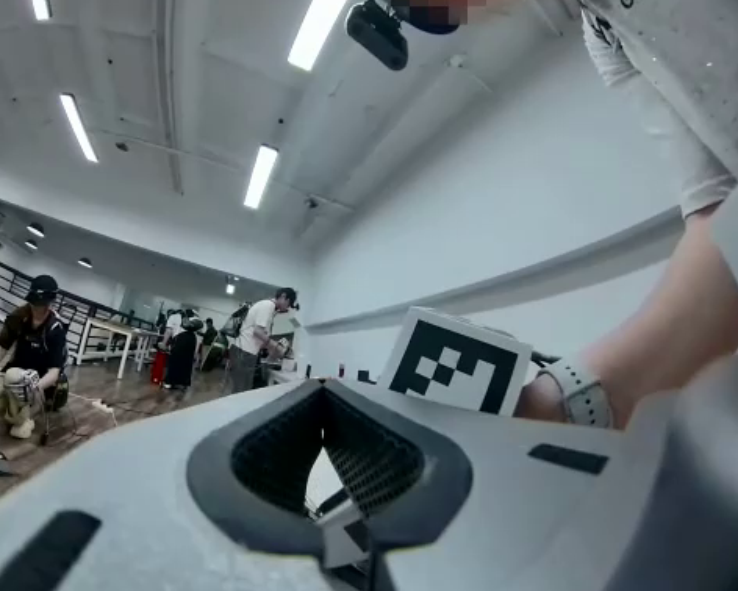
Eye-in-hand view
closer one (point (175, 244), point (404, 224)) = point (404, 224)
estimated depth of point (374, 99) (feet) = 7
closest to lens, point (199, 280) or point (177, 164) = point (177, 164)
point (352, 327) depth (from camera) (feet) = 11
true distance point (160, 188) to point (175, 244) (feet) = 4
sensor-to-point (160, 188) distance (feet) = 10
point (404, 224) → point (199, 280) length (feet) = 18
